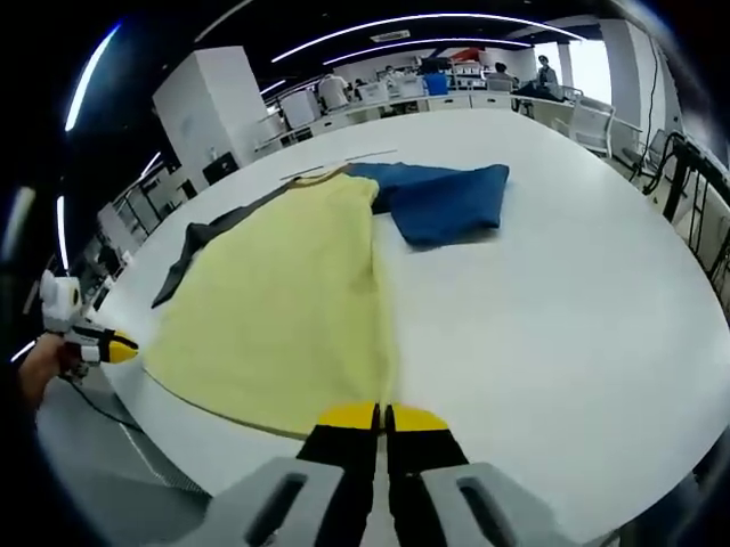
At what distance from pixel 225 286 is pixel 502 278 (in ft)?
0.945

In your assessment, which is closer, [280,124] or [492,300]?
[492,300]

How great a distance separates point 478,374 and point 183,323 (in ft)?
1.048

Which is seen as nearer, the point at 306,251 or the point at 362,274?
the point at 362,274

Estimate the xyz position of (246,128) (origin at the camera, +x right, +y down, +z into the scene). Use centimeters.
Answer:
(-160.7, -200.8, 209.5)

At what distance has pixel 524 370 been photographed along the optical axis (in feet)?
0.372

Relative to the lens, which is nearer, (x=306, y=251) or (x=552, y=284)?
(x=552, y=284)

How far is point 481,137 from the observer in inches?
16.03

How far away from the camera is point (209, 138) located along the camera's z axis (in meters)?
1.848

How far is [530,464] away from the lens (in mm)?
78

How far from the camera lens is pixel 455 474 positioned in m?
0.052

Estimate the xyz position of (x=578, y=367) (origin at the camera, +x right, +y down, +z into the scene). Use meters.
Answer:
(0.119, 0.045, 0.101)

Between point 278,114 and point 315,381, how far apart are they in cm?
286.3

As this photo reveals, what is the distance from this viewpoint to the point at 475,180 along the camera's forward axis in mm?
220

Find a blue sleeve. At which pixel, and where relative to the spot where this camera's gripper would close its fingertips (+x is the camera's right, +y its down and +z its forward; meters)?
[445,203], offset (0.055, -0.144, 0.093)

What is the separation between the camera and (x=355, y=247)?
0.214 metres

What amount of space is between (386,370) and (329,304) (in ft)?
0.237

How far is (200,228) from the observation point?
14.06 inches
